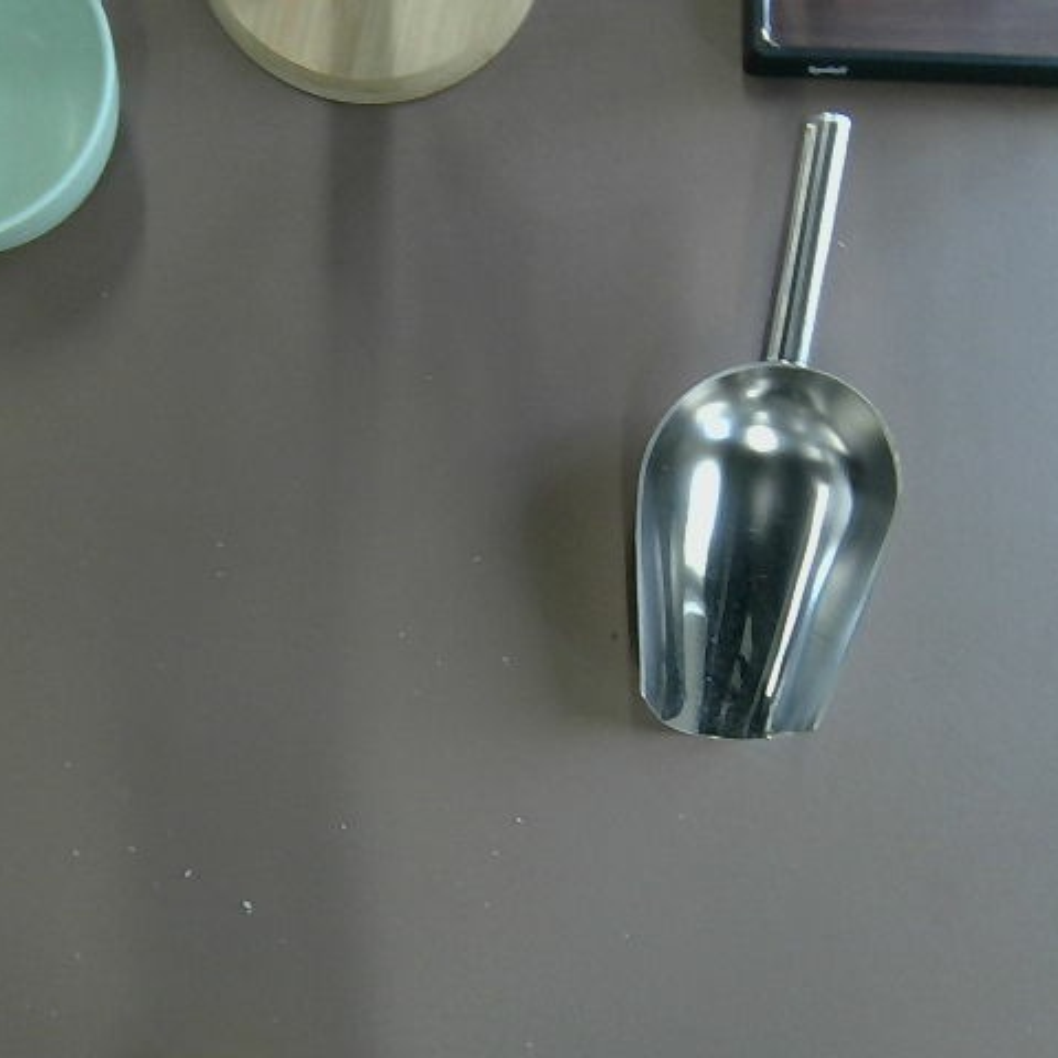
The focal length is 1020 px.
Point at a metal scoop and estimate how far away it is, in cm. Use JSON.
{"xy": [770, 472], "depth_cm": 39.3}
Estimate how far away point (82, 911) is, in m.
0.41
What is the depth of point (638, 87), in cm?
43.4
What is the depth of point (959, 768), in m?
0.41
